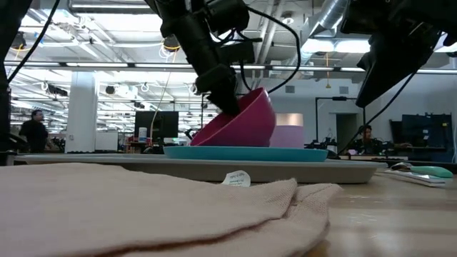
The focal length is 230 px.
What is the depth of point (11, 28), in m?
0.398
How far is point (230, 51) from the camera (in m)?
0.395
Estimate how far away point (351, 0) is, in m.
0.297
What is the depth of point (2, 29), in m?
0.384
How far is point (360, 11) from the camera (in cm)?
29.0
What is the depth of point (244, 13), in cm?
41.5
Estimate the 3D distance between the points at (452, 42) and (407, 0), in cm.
5.9
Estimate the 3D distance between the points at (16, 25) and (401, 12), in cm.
56.8
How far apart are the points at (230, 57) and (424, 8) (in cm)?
25.3
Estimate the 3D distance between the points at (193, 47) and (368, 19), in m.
0.256
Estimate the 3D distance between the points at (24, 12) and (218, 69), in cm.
37.5
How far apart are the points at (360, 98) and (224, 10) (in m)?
0.260
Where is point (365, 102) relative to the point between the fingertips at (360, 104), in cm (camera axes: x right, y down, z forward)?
0.3, -0.2, -0.6
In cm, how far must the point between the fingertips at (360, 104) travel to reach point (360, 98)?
1.0
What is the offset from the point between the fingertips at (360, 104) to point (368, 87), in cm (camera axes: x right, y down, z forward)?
0.4, -2.1, -1.1
